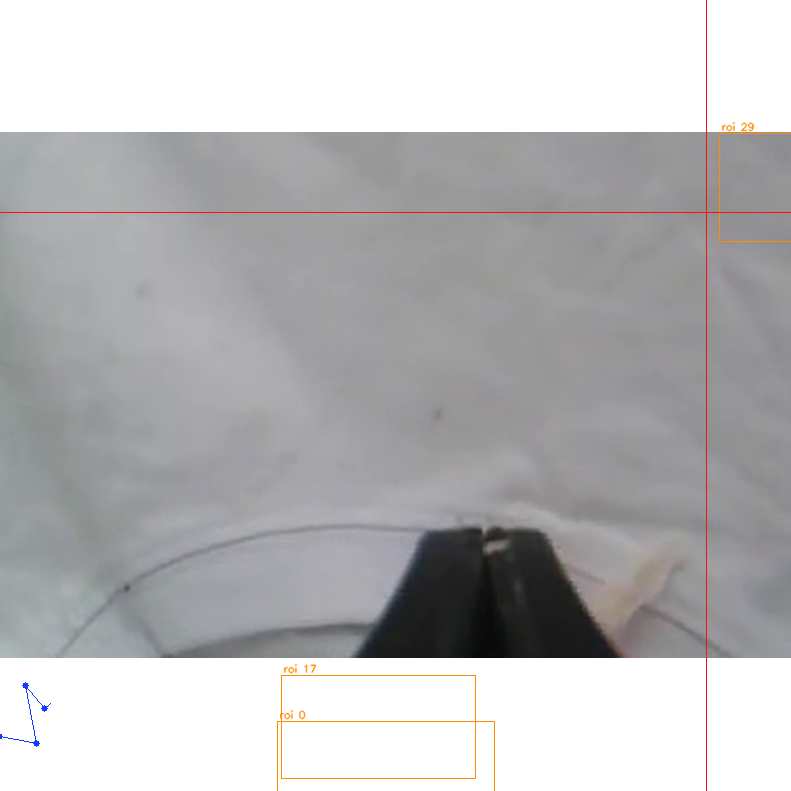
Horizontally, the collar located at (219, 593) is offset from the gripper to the left.
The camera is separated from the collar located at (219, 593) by 220 mm.
